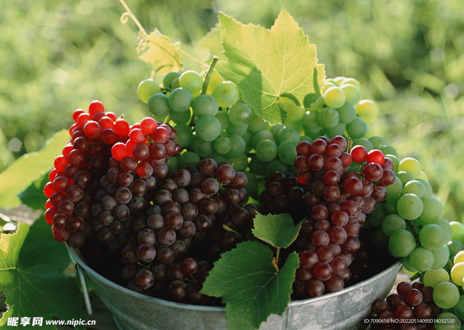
### Camera-to-metal bucket rim range?
40.7 centimetres

### Please work out how wide the serrated grape leaf located at (x=269, y=63) is.
11.1 centimetres

### Work out how long the metal bucket rim is.
23.5 centimetres

### what depth is the serrated grape leaf located at (x=269, y=63) at
52.6 centimetres

